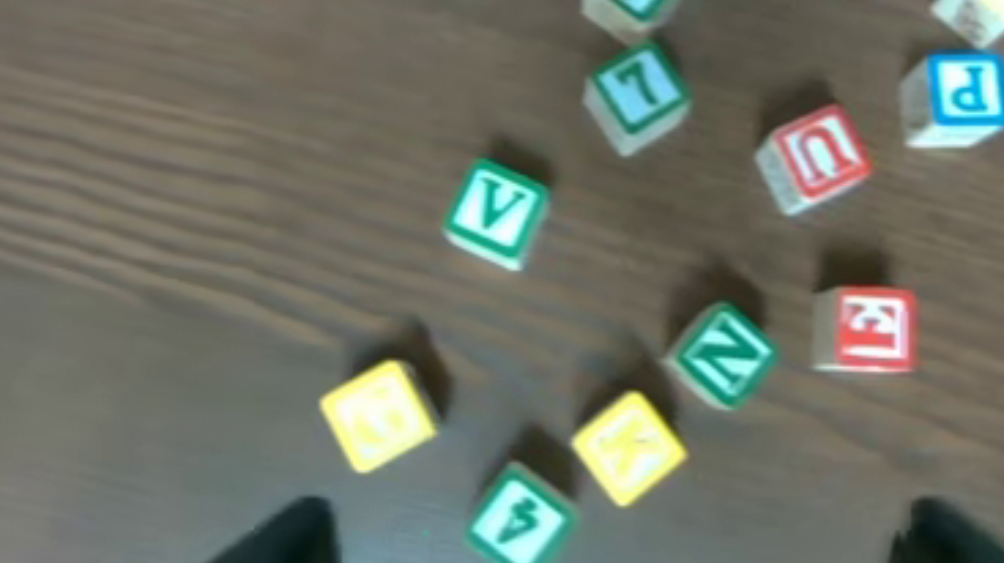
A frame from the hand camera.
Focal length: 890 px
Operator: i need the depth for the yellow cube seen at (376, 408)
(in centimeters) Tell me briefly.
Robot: Looking through the camera, the yellow cube seen at (376, 408) is about 31.5 cm away.
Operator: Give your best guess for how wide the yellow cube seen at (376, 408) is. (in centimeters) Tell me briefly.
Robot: The real-world width of the yellow cube seen at (376, 408) is close to 3.4 cm.
